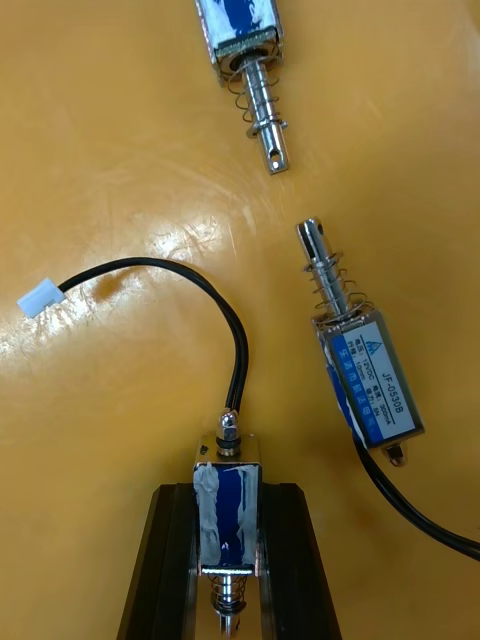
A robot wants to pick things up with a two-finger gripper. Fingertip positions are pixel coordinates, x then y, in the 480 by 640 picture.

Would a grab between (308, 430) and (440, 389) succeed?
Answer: Yes

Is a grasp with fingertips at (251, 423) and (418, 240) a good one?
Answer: Yes

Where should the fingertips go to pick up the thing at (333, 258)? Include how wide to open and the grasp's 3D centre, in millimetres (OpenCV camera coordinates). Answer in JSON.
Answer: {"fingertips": [[267, 356], [416, 296]], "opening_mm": 38, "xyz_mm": [26, 4, 93]}

